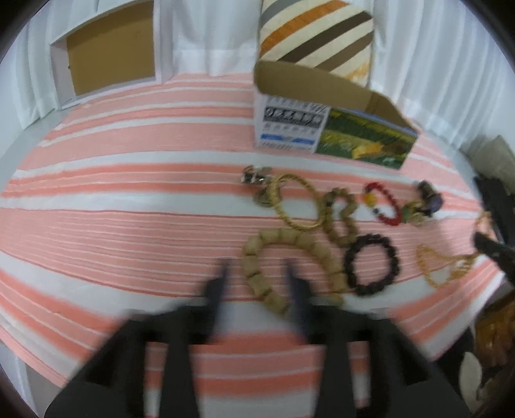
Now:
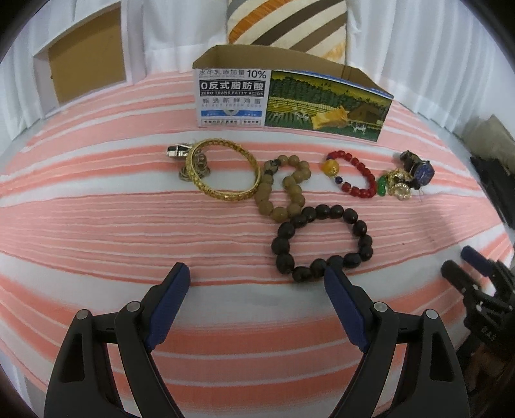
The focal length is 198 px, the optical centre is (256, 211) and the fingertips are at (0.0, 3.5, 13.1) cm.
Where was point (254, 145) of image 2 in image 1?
[309, 173]
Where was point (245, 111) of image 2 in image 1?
[301, 139]
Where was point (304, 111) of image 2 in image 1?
[348, 143]
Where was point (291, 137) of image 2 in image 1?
[337, 166]
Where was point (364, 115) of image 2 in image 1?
[394, 149]
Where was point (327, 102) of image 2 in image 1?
[368, 137]
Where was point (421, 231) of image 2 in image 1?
[431, 252]
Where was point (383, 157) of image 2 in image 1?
[405, 186]
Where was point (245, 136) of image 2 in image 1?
[301, 163]
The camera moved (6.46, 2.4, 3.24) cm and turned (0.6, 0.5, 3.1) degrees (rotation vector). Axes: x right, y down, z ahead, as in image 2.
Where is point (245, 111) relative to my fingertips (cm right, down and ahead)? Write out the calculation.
Match in image 1: (301, 139)
Lens distortion: too large to triangulate
Depth ≈ 21.8 cm
Right of the camera ≈ -1.3 cm
Down from the camera ≈ -12.1 cm
Offset = (right, down, depth) - fingertips = (-1.3, -12.1, 21.8) - (0.0, 3.5, 13.1) = (-1.3, -15.6, 8.7) cm
Would closing now pinch that exact spot? no
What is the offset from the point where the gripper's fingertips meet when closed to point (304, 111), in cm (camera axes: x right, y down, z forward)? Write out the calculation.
Match in image 1: (348, 143)
Lens distortion: too large to triangulate
Depth ≈ 21.9 cm
Right of the camera ≈ 5.9 cm
Down from the camera ≈ -12.6 cm
Offset = (right, down, depth) - fingertips = (5.9, -12.6, 21.9) - (0.0, 3.5, 13.1) = (5.9, -16.1, 8.8) cm
Would closing now pinch that exact spot? no
